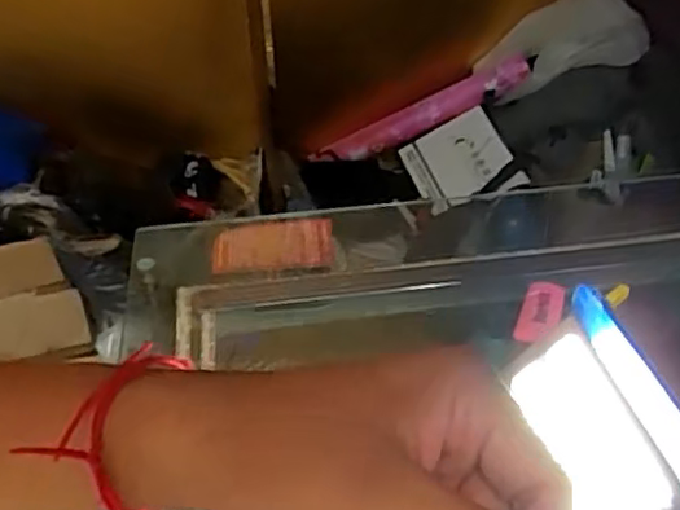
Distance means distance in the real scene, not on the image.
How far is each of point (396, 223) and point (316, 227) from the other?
97.2 cm

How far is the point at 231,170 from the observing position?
6.821 ft

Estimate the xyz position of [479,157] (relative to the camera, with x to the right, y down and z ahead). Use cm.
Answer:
(36.0, -25.1, 205.9)

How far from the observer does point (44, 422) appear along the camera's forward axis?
0.944 feet

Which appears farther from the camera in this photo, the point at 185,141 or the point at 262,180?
the point at 185,141

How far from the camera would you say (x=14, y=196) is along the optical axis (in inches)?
68.81

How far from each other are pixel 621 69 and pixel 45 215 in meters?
1.340

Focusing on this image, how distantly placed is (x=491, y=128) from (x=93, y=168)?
100.6cm

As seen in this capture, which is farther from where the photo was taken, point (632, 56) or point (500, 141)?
point (500, 141)

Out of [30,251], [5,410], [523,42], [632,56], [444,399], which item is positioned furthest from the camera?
[523,42]

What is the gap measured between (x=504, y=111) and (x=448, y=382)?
1.911 m

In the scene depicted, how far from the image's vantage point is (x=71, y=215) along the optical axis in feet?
5.943

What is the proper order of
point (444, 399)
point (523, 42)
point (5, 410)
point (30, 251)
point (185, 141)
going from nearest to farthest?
point (444, 399)
point (5, 410)
point (30, 251)
point (523, 42)
point (185, 141)

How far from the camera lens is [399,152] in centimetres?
214.5

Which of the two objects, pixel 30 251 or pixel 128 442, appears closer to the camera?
pixel 128 442

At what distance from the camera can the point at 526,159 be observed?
2.015 metres

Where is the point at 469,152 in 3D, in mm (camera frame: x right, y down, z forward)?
(335, -266, 2072)

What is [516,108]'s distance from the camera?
204.8cm

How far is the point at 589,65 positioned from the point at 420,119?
1.507ft

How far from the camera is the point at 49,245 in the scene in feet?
5.522

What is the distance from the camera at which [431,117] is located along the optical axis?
2118 mm

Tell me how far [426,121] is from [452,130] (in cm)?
8.2

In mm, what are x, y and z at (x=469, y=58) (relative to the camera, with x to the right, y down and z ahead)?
(374, -566, 2311)
